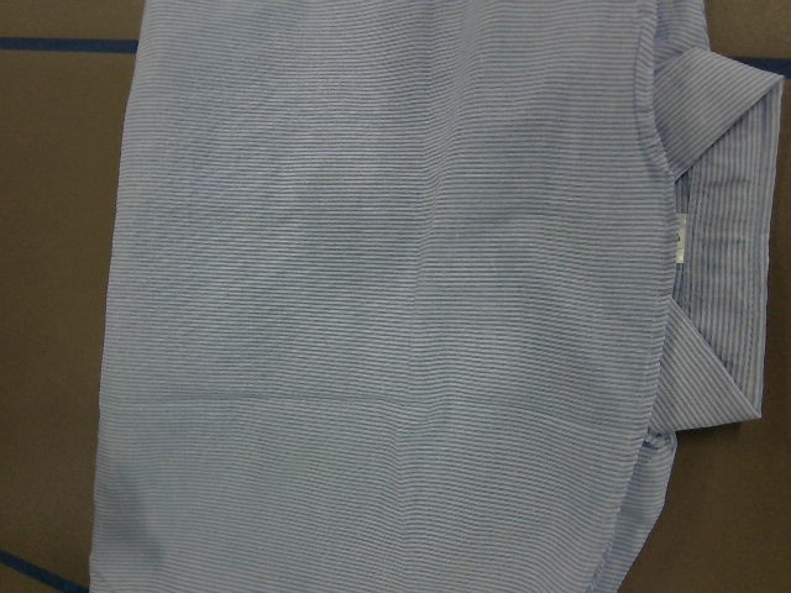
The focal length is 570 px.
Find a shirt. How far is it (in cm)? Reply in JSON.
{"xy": [396, 309], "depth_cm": 32.7}
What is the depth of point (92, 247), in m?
0.408
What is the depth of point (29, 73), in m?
0.434
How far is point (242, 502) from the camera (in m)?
0.352
